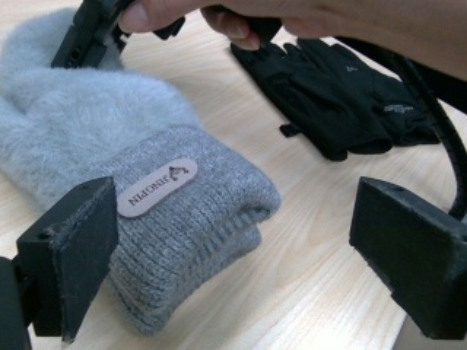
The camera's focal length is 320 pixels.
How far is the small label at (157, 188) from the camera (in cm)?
14.2
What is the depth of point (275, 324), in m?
0.171
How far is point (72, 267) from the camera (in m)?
0.069
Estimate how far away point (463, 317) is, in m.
0.067
